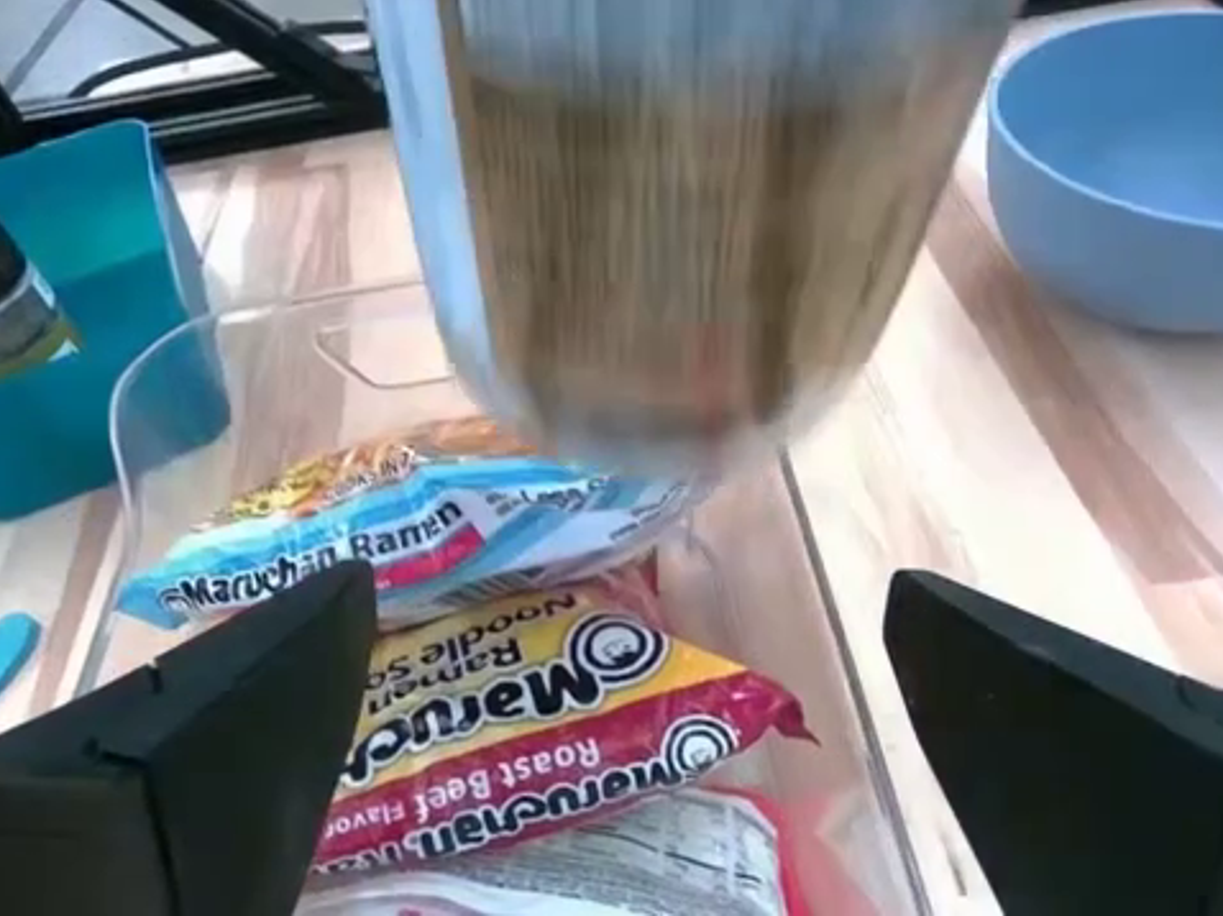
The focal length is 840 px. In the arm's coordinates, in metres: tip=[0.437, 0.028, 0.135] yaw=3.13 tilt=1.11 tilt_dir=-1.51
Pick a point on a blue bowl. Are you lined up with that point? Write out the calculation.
Blue bowl: at (1180, 121)
Spot straight below the gripper: (667, 814)
Gap right in the picture ≈ 0.235 m
Gap up in the picture ≈ 0.277 m
Picture right, in the arm's axes = (cos(yaw), sin(yaw)) = (cos(3.13), sin(3.13)) = (-1.000, 0.012)
Picture up, in the arm's axes = (-sin(yaw), cos(yaw)) = (-0.012, -1.000)
Move = gap right * picture right + gap up * picture up = 0.235 * (-1.000, 0.012) + 0.277 * (-0.012, -1.000) = (-0.238, -0.274) m
Goal = tip + move = (0.437, 0.028) + (-0.238, -0.274) = (0.199, -0.246) m
Distance to move = sqrt((-0.238)^2 + (-0.274)^2) = 0.363 m
Lined up (within 0.02 m)? 0.363 >= 0.02, so no
